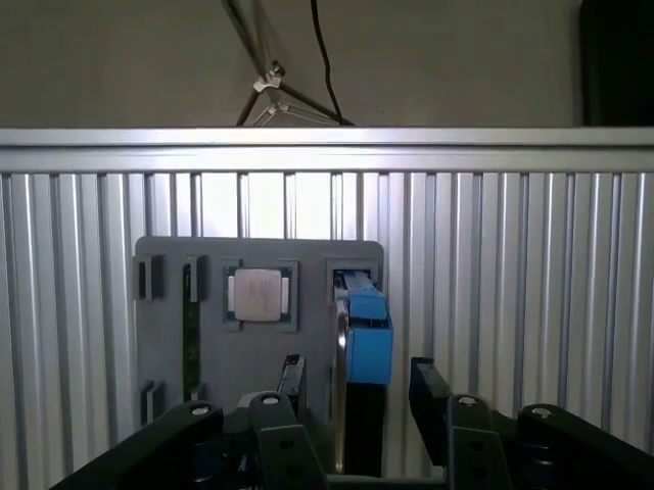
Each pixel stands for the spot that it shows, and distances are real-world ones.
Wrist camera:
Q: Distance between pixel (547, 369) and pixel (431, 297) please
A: Close to 119 millimetres.
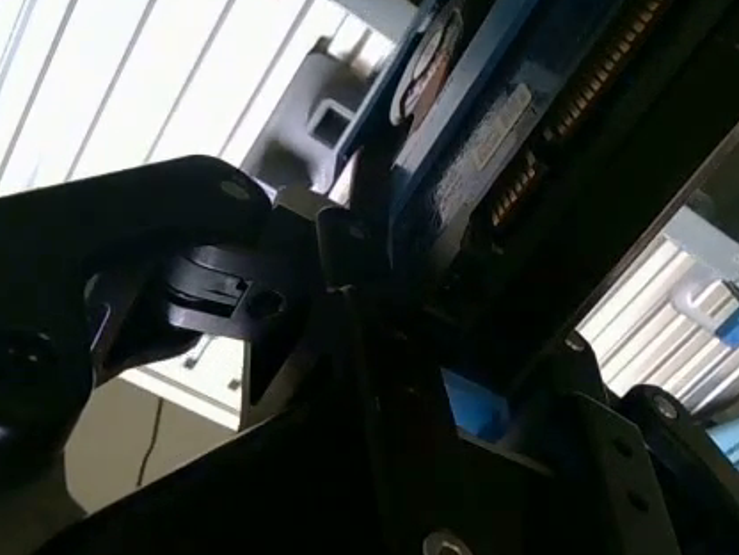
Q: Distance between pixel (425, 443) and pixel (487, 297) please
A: Close to 37 millimetres.
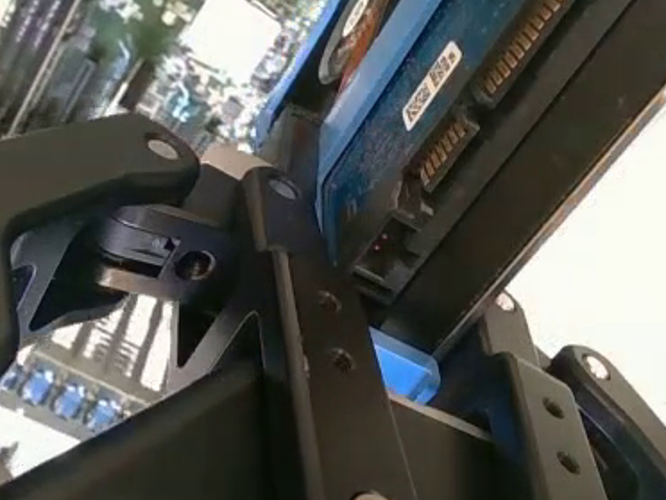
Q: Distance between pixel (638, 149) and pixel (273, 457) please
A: Close to 487 millimetres.
